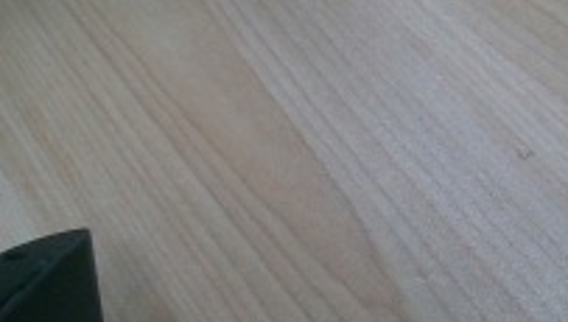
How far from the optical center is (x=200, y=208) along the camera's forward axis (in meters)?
0.108

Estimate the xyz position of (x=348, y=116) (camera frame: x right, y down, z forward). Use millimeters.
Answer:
(12, -8, 115)

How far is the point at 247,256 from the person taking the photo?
0.102 m

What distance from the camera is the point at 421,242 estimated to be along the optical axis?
0.101 metres

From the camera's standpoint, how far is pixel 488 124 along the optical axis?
111 mm

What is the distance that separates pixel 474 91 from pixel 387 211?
3.1cm

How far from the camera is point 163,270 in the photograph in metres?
0.102

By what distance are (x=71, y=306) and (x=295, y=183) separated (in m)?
0.045

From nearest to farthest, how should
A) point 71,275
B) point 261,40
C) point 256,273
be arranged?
point 71,275, point 256,273, point 261,40

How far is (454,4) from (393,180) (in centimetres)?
4.5

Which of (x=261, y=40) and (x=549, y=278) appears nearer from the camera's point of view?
(x=549, y=278)

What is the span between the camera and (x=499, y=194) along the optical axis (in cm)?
10.4

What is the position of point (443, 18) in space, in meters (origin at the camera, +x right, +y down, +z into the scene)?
(0.033, -0.030, 0.126)

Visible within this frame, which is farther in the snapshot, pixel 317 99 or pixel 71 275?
pixel 317 99

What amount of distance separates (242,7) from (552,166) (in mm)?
71

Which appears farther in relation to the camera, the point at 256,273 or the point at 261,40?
the point at 261,40

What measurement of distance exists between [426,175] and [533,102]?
27mm

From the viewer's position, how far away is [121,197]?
0.363 ft

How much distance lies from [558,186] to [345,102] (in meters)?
0.042

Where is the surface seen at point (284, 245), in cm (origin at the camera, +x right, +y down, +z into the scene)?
(0.0, 1.4, 10.3)

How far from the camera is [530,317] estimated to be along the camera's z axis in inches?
3.63

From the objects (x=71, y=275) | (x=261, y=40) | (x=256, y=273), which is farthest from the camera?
(x=261, y=40)

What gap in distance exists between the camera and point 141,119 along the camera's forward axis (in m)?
0.119
